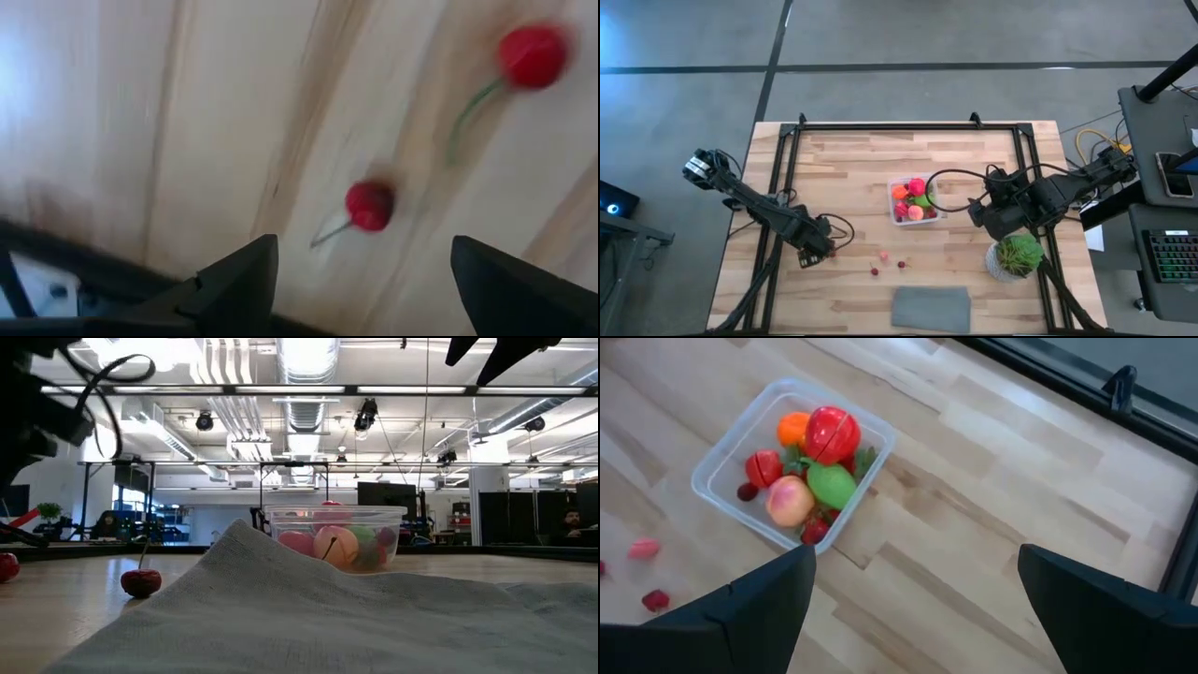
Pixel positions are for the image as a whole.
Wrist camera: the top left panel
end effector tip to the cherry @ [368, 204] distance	4 cm
